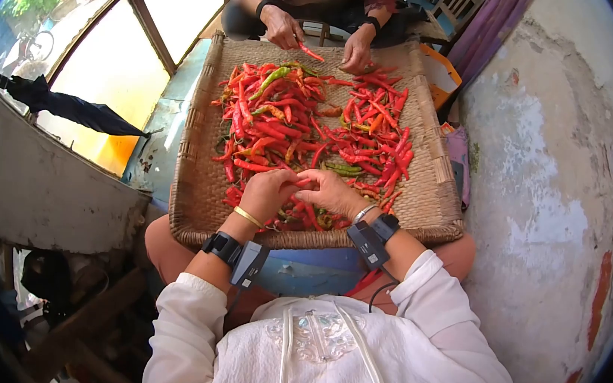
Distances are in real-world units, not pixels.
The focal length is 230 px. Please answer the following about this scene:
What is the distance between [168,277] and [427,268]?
1.392 feet

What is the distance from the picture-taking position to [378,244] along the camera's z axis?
30.7 cm

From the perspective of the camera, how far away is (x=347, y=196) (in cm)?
35.7

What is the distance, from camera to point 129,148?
779 mm

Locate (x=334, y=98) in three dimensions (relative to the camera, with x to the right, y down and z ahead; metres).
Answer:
(0.077, -0.251, 0.581)

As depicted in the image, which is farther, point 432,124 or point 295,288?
point 295,288

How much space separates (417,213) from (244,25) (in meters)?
0.710

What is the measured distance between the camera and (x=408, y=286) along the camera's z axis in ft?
0.958

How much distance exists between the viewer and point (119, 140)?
72.2 centimetres

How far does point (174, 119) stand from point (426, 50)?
115.0 centimetres

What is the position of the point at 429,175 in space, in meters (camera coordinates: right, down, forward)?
(0.284, -0.033, 0.474)

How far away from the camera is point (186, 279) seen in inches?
10.64

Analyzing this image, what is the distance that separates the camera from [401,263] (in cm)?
30.9

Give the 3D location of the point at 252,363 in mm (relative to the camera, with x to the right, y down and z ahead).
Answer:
(-56, 186, 191)

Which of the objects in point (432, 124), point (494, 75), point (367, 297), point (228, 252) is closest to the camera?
point (228, 252)

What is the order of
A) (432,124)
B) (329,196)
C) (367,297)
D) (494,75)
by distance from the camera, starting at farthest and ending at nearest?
(494,75) > (432,124) > (367,297) > (329,196)

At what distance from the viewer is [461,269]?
37.9 centimetres

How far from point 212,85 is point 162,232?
0.382 meters

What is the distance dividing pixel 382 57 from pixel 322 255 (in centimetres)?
69.7

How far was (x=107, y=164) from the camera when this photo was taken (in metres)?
0.691

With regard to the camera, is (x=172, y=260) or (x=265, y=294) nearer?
(x=172, y=260)

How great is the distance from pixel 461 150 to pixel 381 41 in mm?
485
